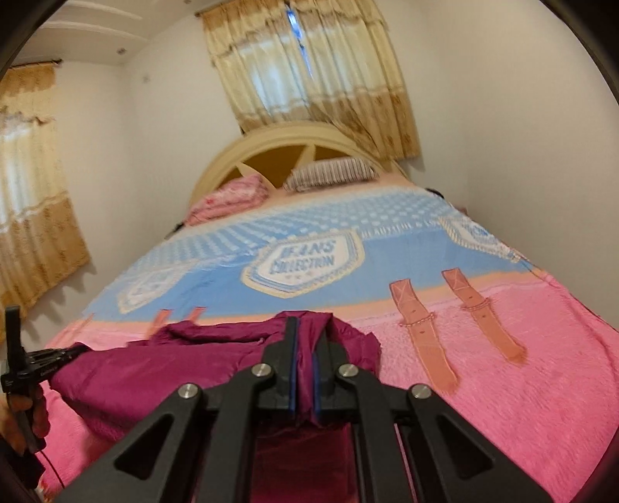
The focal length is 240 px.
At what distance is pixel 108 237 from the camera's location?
1527mm

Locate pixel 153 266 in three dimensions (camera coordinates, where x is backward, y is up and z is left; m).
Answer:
(-0.941, -0.011, 0.687)

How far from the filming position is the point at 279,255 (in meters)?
0.701

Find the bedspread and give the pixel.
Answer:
(503, 367)

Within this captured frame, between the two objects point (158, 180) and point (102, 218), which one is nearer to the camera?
point (102, 218)

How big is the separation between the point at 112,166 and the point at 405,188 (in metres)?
2.397

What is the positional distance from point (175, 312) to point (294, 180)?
1230mm

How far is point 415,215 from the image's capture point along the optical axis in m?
0.752

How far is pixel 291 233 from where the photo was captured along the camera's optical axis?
0.847 m

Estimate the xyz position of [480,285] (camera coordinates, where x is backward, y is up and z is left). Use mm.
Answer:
(-366, -41, -347)

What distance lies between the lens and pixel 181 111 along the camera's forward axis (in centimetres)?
162.3

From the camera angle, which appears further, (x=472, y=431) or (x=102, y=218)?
(x=102, y=218)

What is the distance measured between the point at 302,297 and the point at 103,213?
6.687 ft

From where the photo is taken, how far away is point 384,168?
1638 millimetres

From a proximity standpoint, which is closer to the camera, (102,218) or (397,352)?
(397,352)

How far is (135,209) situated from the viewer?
6.089ft

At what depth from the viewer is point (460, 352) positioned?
0.852 feet

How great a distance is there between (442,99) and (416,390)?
2.143m
